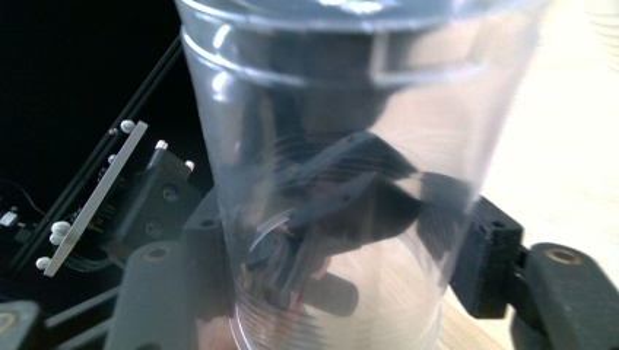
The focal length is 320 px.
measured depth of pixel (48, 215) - 0.92 m
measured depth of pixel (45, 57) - 0.88 m
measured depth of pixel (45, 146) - 0.91 m
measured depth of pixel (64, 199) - 0.94 m
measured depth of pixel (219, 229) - 0.08 m
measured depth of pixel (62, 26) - 0.89 m
